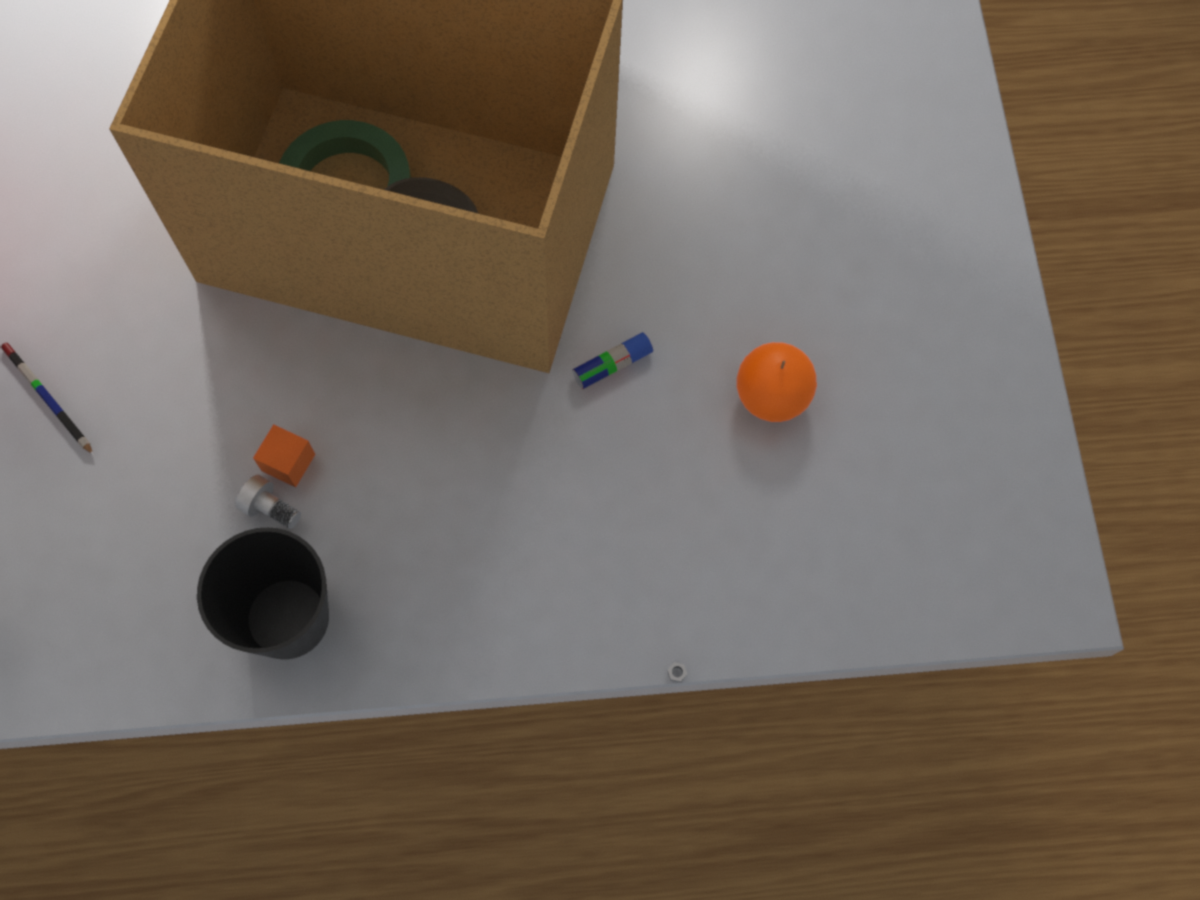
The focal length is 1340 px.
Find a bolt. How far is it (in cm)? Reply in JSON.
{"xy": [265, 502], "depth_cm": 100.8}
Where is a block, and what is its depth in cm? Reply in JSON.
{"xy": [284, 455], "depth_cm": 101.3}
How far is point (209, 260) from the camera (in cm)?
104.7
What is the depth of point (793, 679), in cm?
100.7
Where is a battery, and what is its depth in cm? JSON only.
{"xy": [612, 360], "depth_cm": 105.9}
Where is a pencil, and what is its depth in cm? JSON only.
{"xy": [47, 397], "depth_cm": 105.1}
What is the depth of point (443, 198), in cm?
110.2
